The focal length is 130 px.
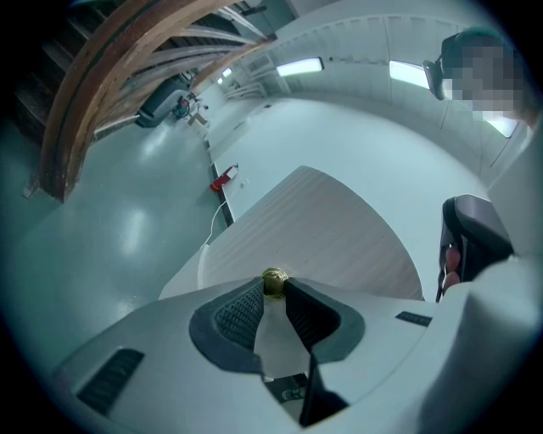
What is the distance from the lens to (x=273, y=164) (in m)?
1.422

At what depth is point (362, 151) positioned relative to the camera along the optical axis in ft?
3.200

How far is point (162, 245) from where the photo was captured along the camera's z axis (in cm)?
57.8

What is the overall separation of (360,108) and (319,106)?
0.641 m

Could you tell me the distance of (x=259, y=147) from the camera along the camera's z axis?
174.2 centimetres

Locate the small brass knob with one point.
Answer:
[273, 282]

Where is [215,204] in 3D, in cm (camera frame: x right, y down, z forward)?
(-68.6, -12.7, 145.0)

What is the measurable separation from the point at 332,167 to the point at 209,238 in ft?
4.030

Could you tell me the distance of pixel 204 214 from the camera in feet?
3.711

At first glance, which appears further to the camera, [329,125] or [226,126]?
[226,126]

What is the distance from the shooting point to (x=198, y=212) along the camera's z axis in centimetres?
108.0

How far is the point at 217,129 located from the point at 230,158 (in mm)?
2537

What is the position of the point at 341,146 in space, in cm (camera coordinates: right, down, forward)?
(68.2, -69.4, 110.4)

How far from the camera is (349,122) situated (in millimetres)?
1184

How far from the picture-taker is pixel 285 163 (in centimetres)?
134.7

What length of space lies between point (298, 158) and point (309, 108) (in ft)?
4.053

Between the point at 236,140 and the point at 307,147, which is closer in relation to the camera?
the point at 307,147

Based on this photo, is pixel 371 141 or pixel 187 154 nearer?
pixel 371 141
